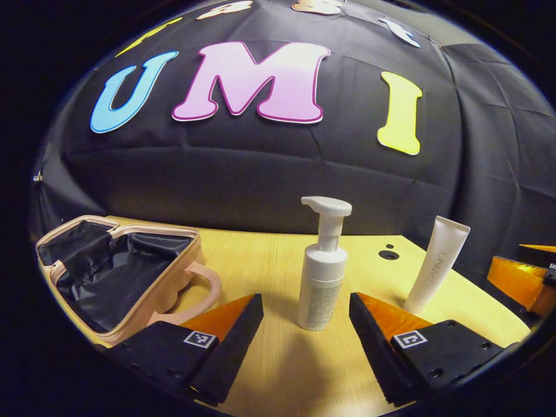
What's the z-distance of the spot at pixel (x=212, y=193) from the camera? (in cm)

46.1

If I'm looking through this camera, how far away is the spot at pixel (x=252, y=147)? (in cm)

40.3

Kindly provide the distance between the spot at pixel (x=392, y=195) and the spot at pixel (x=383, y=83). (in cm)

37.2

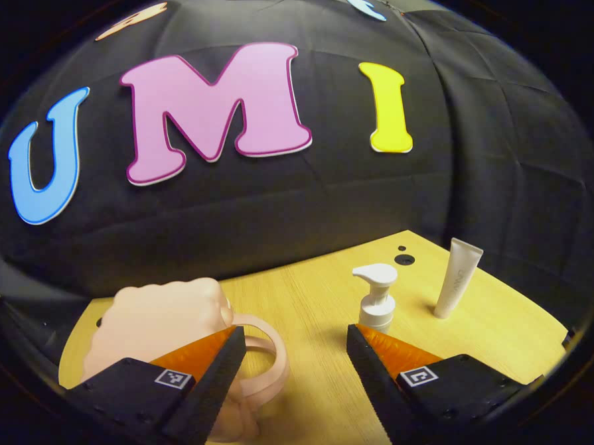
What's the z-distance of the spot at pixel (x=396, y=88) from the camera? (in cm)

40.5

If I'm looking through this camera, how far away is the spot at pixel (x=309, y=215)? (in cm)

50.0

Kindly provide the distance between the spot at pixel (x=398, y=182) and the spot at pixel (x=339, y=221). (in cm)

21.4

